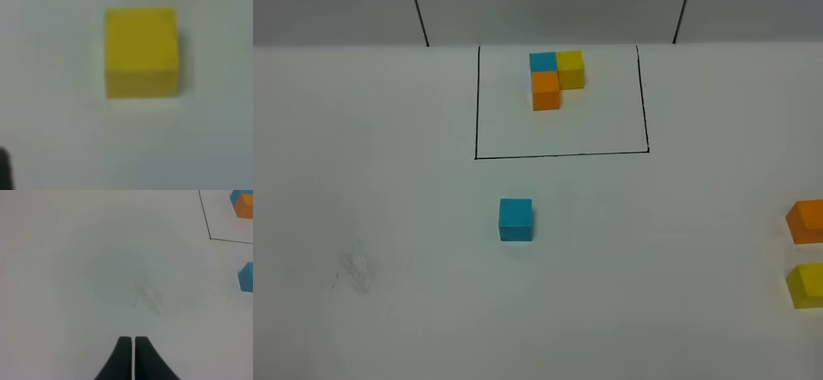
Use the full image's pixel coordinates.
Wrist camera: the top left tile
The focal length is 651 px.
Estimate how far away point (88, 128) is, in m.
0.37
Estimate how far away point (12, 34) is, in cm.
39.5
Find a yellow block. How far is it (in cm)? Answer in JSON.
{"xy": [143, 53], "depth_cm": 35.6}
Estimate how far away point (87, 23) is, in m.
0.41
